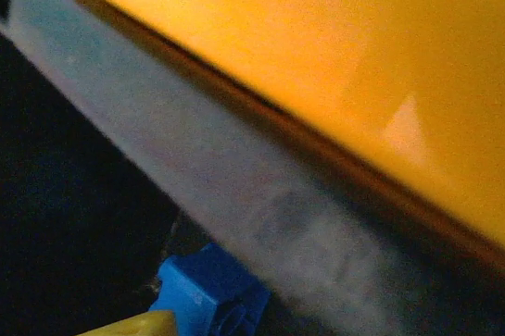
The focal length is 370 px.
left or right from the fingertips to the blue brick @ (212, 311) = left
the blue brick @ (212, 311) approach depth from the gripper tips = 0.008 m
